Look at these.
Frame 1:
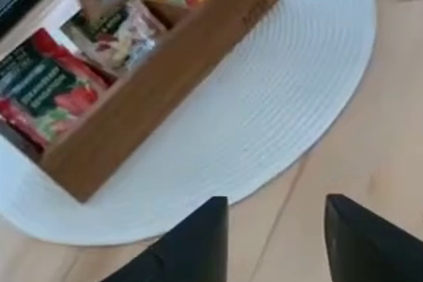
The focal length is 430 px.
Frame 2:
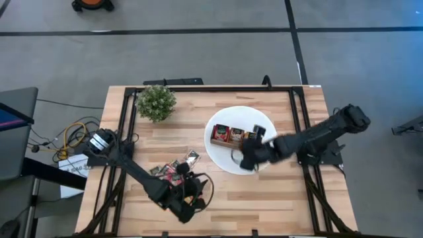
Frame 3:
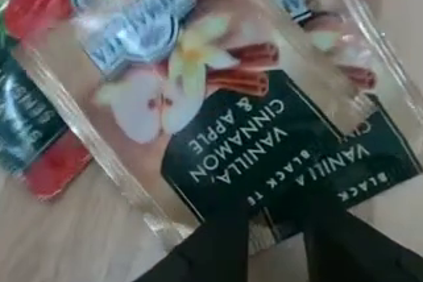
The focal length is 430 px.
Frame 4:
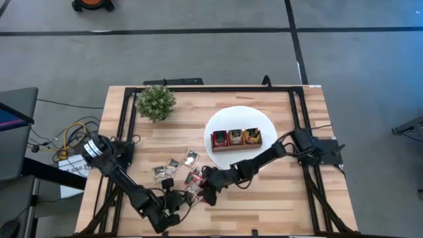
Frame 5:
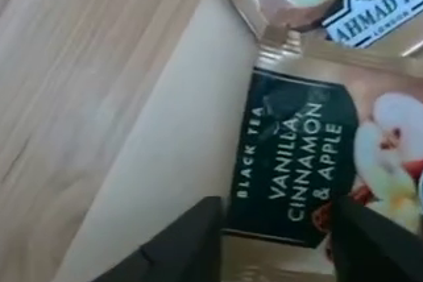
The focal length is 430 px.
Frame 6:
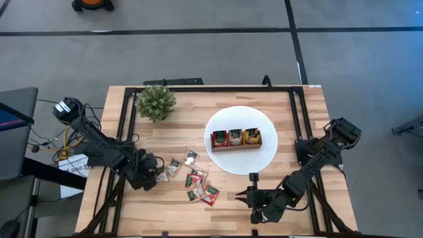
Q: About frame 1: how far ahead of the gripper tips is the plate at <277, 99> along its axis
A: 201 mm.
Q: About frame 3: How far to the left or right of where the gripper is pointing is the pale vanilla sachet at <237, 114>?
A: Left by 11 mm.
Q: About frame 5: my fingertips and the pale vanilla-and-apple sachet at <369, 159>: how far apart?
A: 27 mm.
